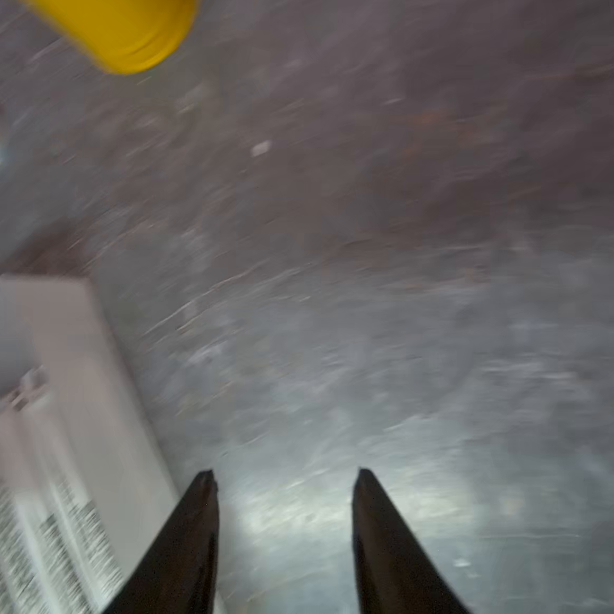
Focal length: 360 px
What's the lateral misalignment of the yellow cup seen at column 120, row 27 relative to the jaws?
Close to 10.1 cm left.
how far is the yellow cup seen at column 120, row 27 in front of gripper along the direction its pointing
19.8 cm or so.
